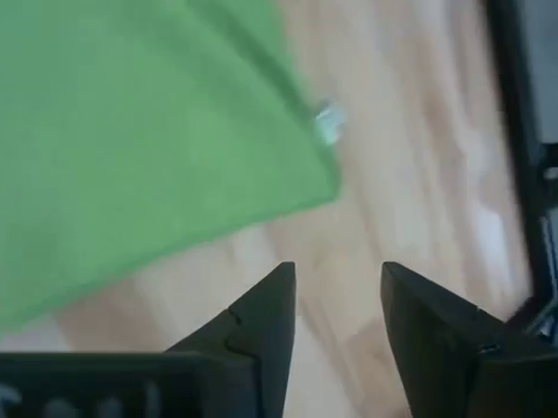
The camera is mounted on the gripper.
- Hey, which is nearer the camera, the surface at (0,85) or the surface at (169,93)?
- the surface at (0,85)
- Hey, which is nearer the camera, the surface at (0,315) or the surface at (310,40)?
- the surface at (0,315)
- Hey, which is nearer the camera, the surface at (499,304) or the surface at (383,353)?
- the surface at (383,353)
